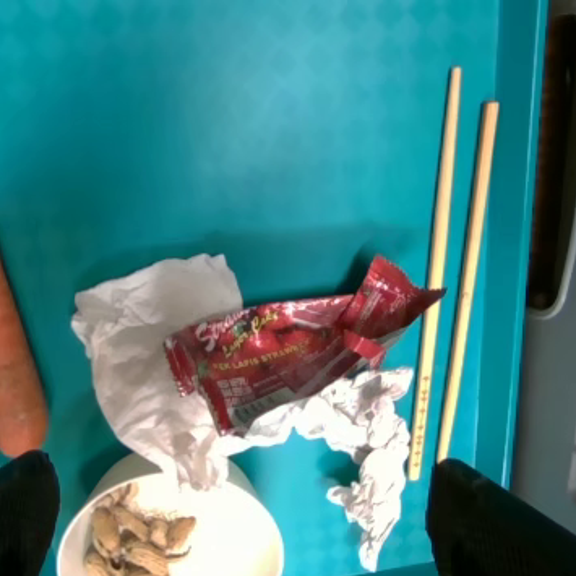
To place the carrot at the white tissue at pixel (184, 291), would a person move it down or up in the picture?
[A] up
[B] down
A
In image coordinates, is the end effector's position right of the white tissue?
[A] Yes
[B] No
A
Between the shiny red snack wrapper and the teal tray at pixel (154, 130), which object is the farther one from the gripper's fingertips?
[A] the shiny red snack wrapper
[B] the teal tray
B
Which lateral side of the carrot, as seen in the photo, are the fingertips on?
[A] left
[B] right
B
Would advancing the gripper 0.07 m along its pointing direction carry the fingertips beyond the point level with the white tissue?
[A] Yes
[B] No
B
